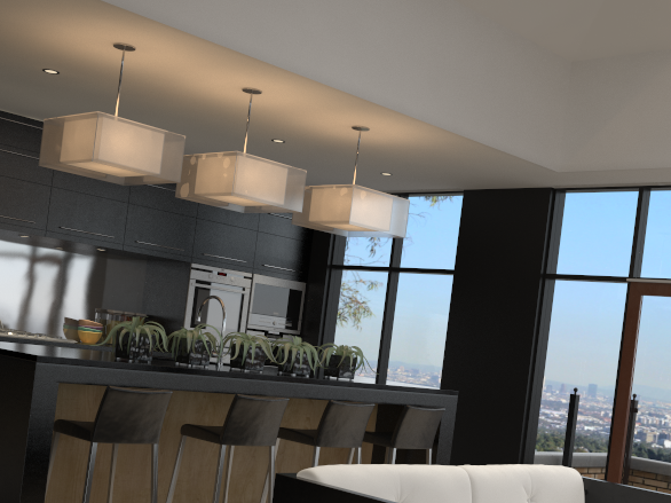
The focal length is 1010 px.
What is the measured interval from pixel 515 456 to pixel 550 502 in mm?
3137

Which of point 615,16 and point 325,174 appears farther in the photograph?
point 325,174

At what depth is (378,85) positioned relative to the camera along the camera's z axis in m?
6.15

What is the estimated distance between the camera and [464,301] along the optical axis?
860 cm

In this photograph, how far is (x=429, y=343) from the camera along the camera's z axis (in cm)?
892

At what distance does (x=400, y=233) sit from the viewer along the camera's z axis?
6743mm

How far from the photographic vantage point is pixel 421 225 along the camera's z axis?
30.2 feet

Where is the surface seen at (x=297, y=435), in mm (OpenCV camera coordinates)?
(-227, 1088, 5900)

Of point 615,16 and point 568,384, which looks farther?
point 568,384

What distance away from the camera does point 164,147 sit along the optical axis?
213 inches

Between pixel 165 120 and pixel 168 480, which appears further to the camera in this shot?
pixel 165 120

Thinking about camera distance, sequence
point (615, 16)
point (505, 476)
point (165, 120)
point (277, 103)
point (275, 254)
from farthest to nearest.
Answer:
point (275, 254) → point (165, 120) → point (615, 16) → point (277, 103) → point (505, 476)

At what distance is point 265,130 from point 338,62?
1506 millimetres

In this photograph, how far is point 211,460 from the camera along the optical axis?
6.01 meters

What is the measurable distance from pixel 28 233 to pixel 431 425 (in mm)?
3578

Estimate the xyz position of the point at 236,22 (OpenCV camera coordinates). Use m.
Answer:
(-0.51, -1.18, 5.38)

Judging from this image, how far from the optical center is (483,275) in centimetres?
849

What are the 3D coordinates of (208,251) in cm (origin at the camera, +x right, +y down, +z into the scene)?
(-114, 0, 914)

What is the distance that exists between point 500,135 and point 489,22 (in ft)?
2.46

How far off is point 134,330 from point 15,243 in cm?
372

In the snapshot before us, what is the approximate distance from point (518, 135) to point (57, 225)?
12.0ft

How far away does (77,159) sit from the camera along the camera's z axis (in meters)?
5.22

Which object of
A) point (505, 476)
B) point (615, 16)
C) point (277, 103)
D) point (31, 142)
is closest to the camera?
point (505, 476)
